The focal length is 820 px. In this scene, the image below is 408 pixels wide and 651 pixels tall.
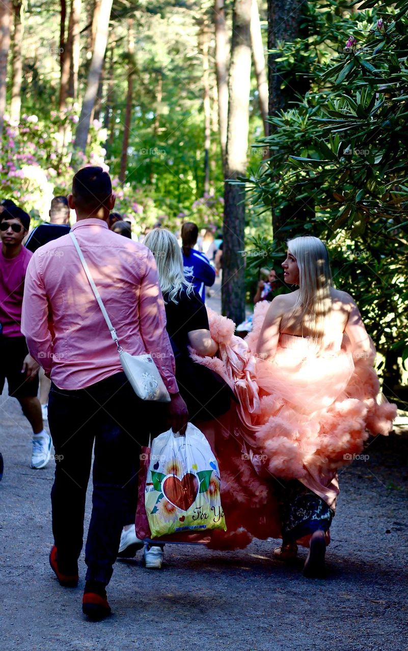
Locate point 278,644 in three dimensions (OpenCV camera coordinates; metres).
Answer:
(0.34, 1.47, 3.75)

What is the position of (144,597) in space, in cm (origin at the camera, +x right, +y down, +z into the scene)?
(-31, 143, 428)

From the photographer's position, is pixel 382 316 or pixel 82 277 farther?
pixel 382 316

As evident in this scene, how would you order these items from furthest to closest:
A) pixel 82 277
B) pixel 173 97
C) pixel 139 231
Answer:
pixel 173 97, pixel 139 231, pixel 82 277

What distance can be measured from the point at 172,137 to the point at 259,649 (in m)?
46.3

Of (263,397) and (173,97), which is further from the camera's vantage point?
(173,97)

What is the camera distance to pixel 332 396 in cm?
509

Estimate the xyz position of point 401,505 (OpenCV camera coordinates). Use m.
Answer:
(1.69, 1.55, 7.00)

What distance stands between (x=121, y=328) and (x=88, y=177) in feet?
2.45

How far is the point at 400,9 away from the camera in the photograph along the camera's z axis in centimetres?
413

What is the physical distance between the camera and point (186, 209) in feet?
156

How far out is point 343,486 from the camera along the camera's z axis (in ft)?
25.2

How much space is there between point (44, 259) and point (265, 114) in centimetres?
1214

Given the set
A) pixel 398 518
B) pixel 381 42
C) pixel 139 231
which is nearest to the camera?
pixel 381 42

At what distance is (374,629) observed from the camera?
4.04 meters

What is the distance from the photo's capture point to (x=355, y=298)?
886cm

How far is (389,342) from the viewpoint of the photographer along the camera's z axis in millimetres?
9062

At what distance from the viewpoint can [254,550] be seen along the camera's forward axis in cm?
557

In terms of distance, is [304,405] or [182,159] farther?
[182,159]

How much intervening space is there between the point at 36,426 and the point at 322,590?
10.6ft

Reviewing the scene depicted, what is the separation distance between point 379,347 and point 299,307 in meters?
4.30

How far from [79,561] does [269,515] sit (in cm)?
120

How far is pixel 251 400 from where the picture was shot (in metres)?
5.12
